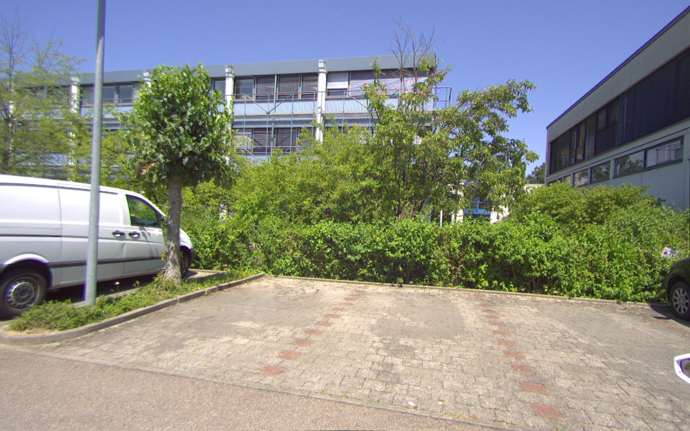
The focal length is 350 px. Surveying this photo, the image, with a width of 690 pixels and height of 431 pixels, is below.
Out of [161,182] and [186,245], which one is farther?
[186,245]

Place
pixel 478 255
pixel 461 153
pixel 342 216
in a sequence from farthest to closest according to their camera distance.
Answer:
pixel 461 153
pixel 342 216
pixel 478 255

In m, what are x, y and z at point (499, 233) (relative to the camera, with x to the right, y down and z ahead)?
(3.17, 0.32, 7.39)

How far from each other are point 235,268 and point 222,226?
1.08 meters

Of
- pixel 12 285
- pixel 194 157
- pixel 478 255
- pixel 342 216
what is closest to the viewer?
pixel 12 285

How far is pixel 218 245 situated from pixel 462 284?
240 inches

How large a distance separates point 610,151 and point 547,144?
11.9 m

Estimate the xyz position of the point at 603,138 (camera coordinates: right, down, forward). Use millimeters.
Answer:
(14030, -4208, 19362)

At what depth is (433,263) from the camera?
800 cm

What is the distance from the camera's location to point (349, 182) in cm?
895

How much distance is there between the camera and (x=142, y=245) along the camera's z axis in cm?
689

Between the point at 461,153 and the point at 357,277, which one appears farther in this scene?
the point at 461,153

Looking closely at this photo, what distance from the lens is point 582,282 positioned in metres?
7.15

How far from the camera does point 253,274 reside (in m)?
8.17

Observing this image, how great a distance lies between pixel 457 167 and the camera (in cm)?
1016

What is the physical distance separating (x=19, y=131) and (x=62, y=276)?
18923 millimetres

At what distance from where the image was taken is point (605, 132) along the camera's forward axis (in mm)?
19068

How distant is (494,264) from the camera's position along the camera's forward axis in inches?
300

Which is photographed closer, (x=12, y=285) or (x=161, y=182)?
(x=12, y=285)

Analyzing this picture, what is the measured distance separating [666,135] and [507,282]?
477 inches

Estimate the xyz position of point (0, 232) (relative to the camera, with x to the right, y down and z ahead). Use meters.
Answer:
(-4.49, 0.18, 4.57)

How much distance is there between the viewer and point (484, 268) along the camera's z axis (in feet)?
25.3

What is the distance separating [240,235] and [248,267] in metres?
0.98
